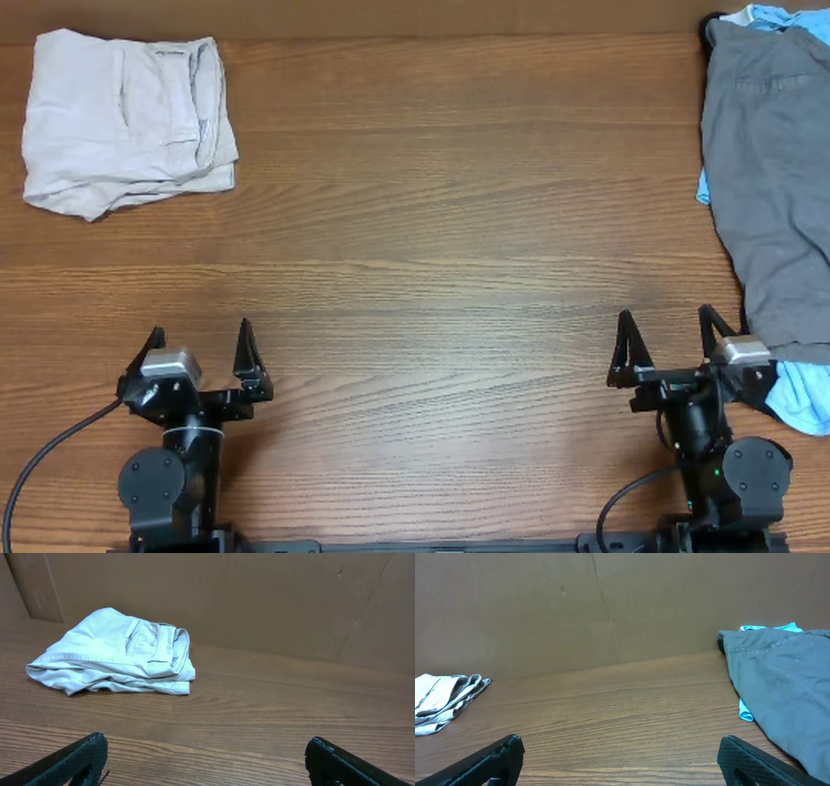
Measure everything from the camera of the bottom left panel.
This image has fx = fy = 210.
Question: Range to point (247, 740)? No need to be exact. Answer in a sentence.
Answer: From the viewpoint of this photo, point (247, 740) is 32 cm away.

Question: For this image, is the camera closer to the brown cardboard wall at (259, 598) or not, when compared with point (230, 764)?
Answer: no

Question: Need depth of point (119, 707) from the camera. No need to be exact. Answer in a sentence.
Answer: Measured from the camera, point (119, 707) is 34 cm away.

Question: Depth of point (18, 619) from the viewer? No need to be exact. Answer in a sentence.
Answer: Relative to the camera, point (18, 619) sits at a depth of 58 cm.

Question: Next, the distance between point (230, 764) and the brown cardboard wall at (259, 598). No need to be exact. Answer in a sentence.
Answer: The distance from point (230, 764) to the brown cardboard wall at (259, 598) is 42 cm.

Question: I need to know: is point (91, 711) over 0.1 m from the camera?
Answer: yes

